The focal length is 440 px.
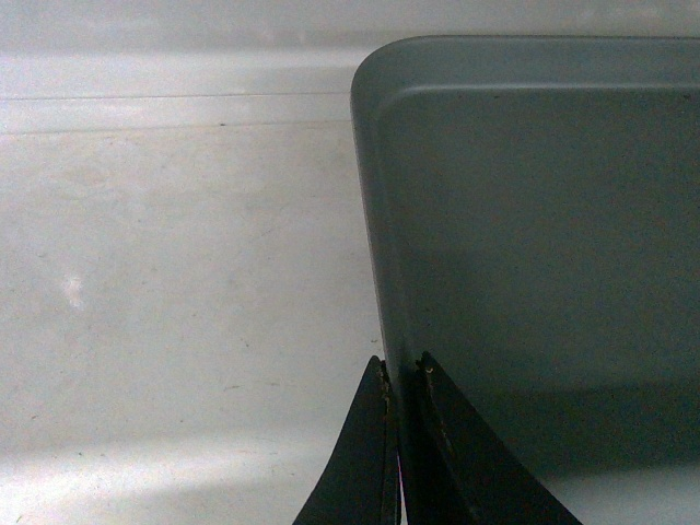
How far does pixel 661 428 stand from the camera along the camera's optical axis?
0.101 meters

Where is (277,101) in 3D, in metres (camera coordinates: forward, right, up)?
(0.293, -0.053, 0.112)

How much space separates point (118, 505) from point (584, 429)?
5.92 inches

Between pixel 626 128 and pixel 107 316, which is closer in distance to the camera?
pixel 626 128

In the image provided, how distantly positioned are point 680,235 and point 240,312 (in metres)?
0.174

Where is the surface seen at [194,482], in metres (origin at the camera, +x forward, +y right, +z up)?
(0.156, -0.058, -0.076)

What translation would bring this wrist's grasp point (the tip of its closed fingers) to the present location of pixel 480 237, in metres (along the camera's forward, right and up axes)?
(0.028, 0.027, 0.032)

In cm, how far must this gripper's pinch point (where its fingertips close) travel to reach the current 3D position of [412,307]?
1.8

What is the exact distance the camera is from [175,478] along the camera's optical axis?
15.7 centimetres

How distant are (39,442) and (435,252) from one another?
0.553ft

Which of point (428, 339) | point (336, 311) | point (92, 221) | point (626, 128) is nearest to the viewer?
point (428, 339)

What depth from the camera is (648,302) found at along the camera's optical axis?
11.8 centimetres

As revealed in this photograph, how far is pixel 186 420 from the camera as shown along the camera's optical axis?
173mm

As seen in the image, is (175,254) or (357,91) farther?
(175,254)

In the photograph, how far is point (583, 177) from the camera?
145 millimetres

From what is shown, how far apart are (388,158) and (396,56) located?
0.042m

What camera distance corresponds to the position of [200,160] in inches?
11.11

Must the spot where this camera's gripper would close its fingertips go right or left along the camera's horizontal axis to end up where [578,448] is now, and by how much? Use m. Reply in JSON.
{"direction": "right", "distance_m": 0.041}

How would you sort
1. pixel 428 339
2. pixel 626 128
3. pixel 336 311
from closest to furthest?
pixel 428 339
pixel 626 128
pixel 336 311

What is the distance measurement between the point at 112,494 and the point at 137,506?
0.010m

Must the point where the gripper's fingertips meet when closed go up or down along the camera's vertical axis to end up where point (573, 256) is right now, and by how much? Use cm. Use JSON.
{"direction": "up", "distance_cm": 2.6}

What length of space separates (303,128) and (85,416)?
8.47 inches

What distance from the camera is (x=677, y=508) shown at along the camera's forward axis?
9.1 cm

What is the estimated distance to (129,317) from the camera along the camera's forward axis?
0.678 ft

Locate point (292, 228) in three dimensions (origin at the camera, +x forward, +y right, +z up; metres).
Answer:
(0.247, -0.036, 0.023)

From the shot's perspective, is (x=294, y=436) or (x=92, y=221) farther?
(x=92, y=221)

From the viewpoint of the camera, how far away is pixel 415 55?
0.159m
